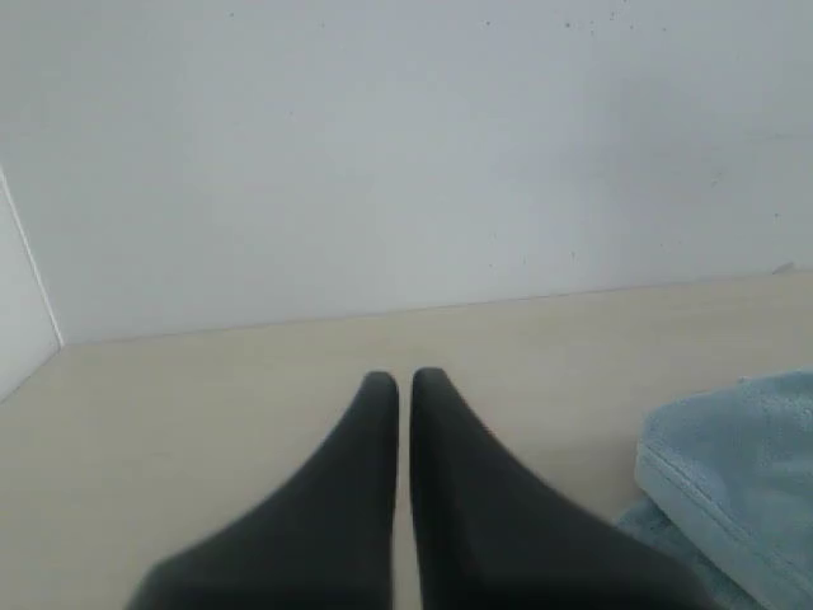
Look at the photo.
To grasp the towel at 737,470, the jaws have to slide right.
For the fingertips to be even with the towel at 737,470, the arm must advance twenty-two centimetres.
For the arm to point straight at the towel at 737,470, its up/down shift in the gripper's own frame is eighteen centimetres down.
